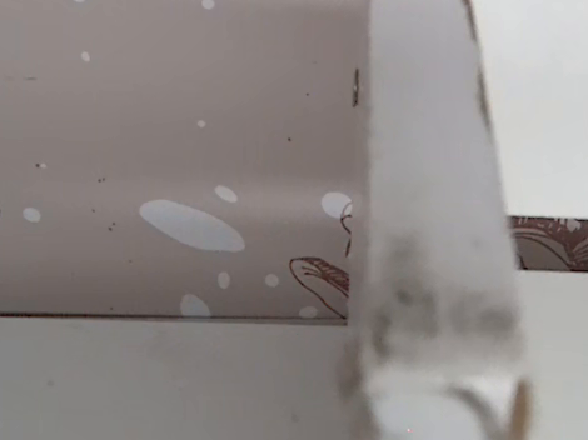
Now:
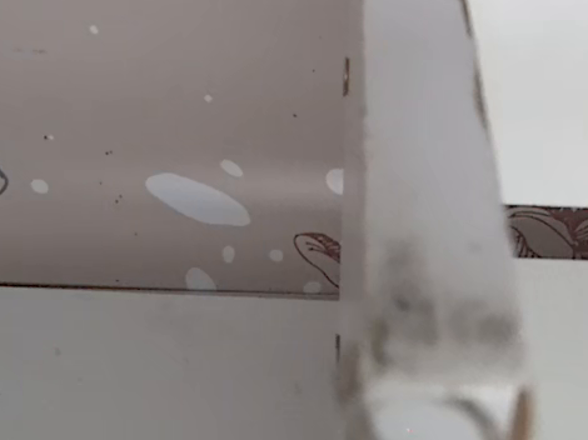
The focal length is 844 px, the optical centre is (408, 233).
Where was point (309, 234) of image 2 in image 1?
[305, 258]
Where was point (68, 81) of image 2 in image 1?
[60, 109]
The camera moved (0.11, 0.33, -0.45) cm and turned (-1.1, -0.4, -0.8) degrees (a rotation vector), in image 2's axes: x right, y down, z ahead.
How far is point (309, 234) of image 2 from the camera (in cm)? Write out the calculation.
In image 1: (305, 258)
Lens distortion: small
Without the rotation = (305, 258) rotated by (1.1, 0.4, 0.8) degrees = (311, 240)
Shift in y = 240 − 234 = 6 px, too small to triangulate
Depth ≈ 54.9 cm
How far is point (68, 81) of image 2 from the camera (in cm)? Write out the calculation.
In image 1: (60, 109)
Lens distortion: small, but non-square pixels can throw off triangulation
Depth ≈ 47.2 cm
